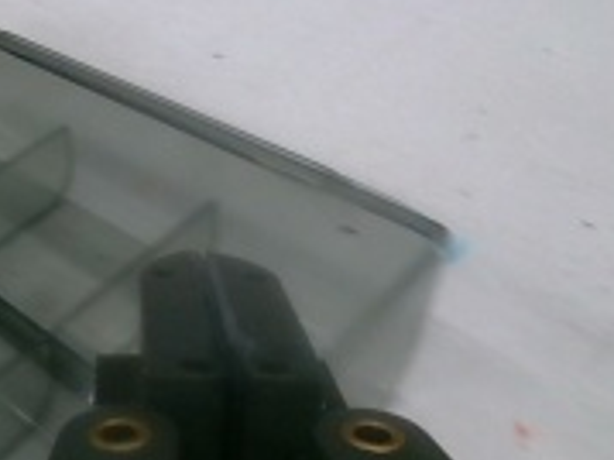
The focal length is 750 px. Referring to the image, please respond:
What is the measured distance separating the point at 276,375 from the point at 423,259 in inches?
5.87

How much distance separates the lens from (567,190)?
250mm

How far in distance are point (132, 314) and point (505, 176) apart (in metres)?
0.127

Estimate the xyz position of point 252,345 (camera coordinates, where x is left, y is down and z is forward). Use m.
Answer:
(0.006, 0.013, 0.083)

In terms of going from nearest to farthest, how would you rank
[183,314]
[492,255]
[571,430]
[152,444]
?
[152,444] → [183,314] → [571,430] → [492,255]

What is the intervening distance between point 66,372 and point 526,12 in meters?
0.245

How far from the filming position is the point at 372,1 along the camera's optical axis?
1.122 ft

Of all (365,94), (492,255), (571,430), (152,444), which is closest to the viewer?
(152,444)

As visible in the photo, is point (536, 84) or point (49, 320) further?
point (536, 84)

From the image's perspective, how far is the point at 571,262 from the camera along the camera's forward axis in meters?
0.226

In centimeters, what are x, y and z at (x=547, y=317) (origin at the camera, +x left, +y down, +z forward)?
(-6.0, 2.3, 21.0)

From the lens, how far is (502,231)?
0.234 metres

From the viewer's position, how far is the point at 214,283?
10.0 cm

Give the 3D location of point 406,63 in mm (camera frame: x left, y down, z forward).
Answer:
(-35, -62, 304)

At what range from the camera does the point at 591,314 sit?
21.2 centimetres

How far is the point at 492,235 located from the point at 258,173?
0.077 meters

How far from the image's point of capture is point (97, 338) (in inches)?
7.59

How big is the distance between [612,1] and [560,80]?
2.72 inches

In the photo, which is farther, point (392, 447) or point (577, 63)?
point (577, 63)

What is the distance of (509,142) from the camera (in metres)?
0.268

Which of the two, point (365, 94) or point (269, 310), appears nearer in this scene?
point (269, 310)

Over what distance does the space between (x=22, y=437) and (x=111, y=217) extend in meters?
0.080

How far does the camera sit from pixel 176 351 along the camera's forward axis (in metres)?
0.083
